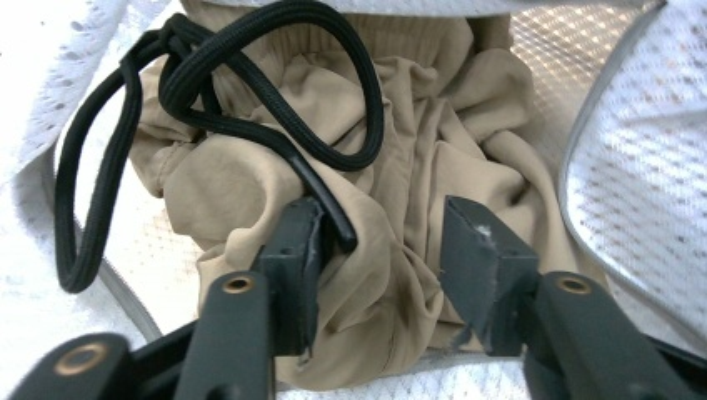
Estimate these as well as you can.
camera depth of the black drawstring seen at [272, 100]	0.101 m
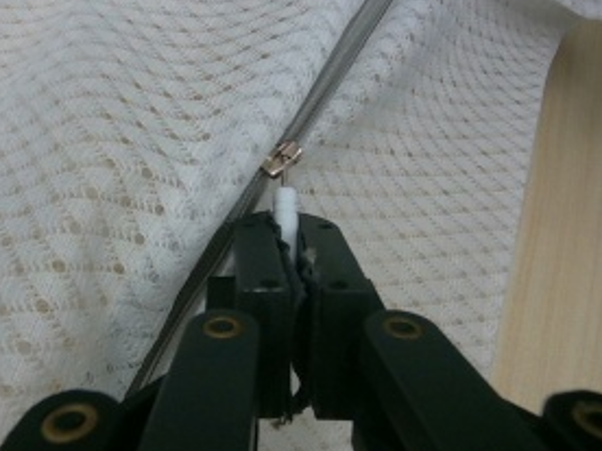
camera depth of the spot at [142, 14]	0.157 m
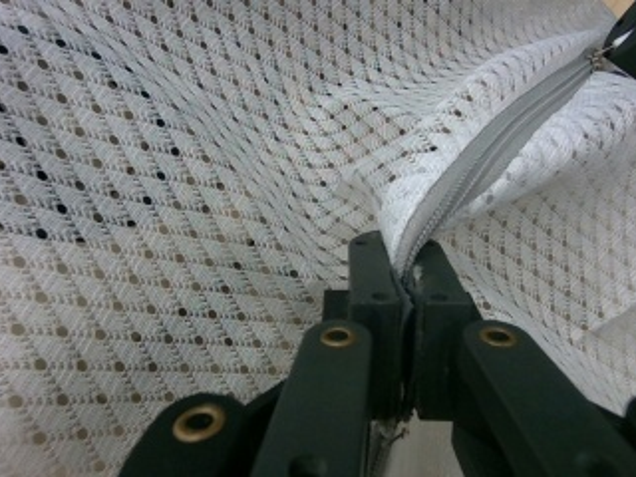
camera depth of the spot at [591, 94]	0.135 m
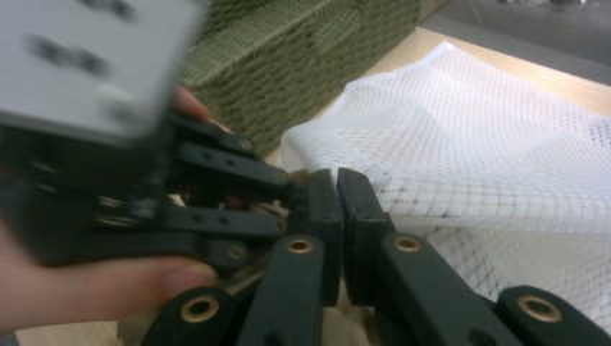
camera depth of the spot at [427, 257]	0.081 m
